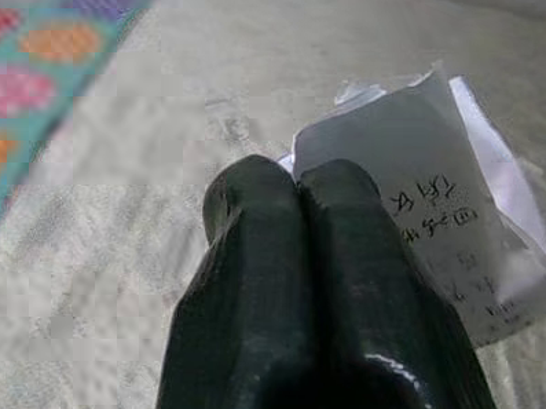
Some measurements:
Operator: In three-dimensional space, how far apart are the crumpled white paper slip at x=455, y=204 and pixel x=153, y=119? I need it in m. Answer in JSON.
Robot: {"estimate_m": 0.659}
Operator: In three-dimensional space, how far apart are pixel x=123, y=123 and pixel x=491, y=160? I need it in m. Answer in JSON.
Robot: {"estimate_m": 0.650}
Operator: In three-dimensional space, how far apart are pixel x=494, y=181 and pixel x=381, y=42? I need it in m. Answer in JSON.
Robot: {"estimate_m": 0.977}
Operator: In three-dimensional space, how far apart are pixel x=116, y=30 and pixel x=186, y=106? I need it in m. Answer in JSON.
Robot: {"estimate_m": 0.226}
